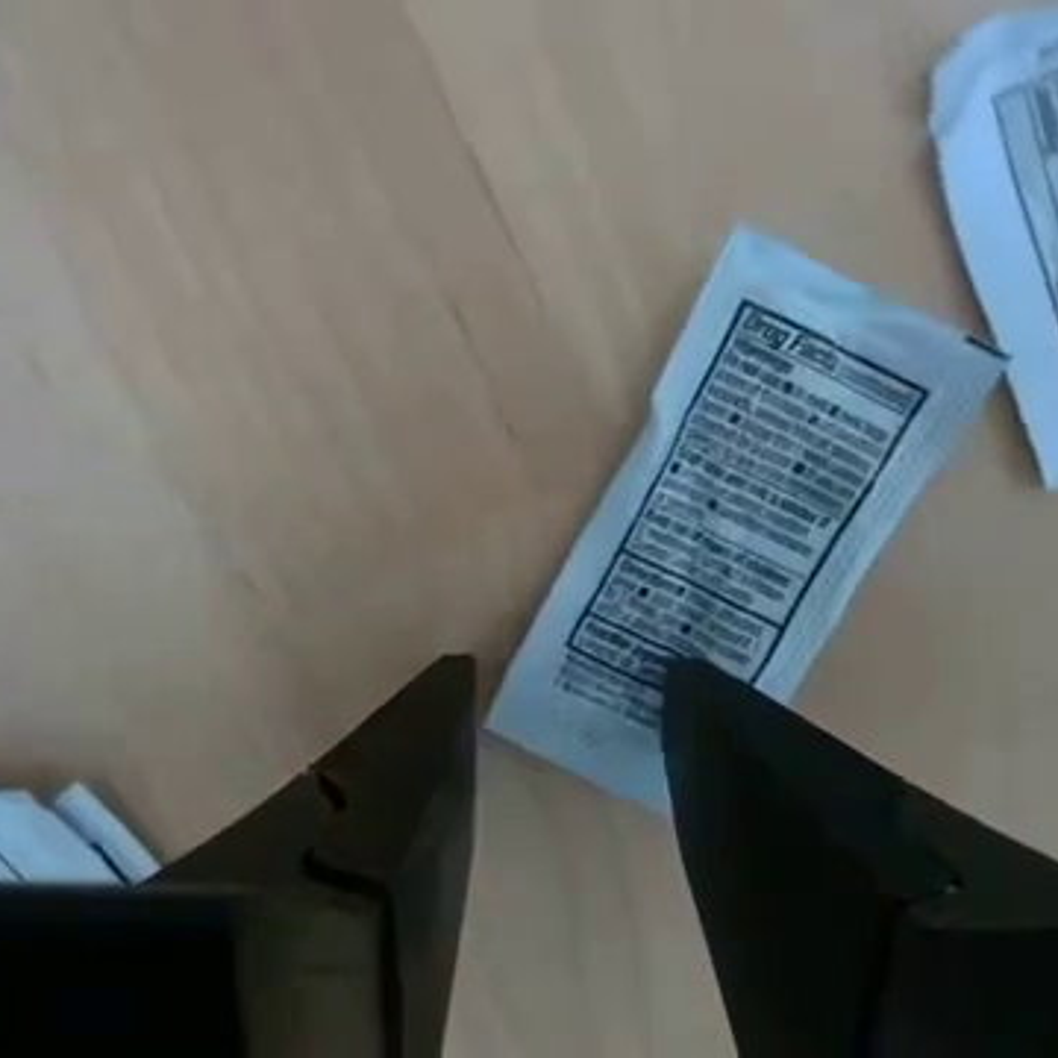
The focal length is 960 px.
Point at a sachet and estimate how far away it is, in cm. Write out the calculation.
Position in the image: (742, 506)
Opposite edges: (617, 793), (872, 290)
Size in the image = sqrt((872 - 617)^2 + (793 - 290)^2) = 564 px
True size ≈ 6.1 cm
Depth = focal length * true size / size in the image = 960 * 6.1 / 564 = 10.4 cm
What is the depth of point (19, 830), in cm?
10.7
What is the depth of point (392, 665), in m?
0.105
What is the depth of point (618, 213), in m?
0.101
